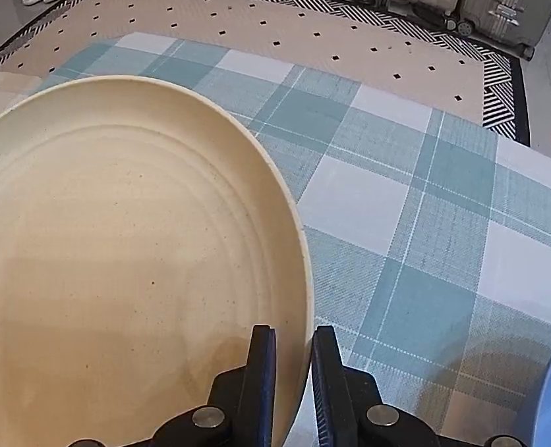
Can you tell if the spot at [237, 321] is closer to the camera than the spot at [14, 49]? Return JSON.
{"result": true}
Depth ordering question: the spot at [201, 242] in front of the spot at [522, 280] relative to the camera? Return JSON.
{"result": true}
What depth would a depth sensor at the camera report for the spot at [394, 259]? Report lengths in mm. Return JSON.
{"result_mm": 308}
